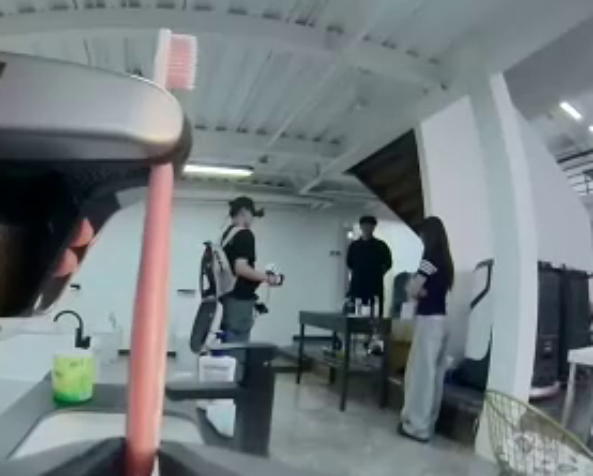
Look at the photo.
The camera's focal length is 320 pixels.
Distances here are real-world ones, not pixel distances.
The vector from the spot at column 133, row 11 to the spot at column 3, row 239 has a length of 2.39 m.
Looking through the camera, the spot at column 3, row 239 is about 0.09 m away.
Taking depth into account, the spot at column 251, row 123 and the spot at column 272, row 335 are 2.93 m apart.
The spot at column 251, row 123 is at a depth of 3.55 m.
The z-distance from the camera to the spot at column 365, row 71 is 2.82 m.
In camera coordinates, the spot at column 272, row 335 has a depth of 4.75 m.
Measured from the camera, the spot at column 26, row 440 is 0.34 m away.
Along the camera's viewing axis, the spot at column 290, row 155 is 3.94 m out.
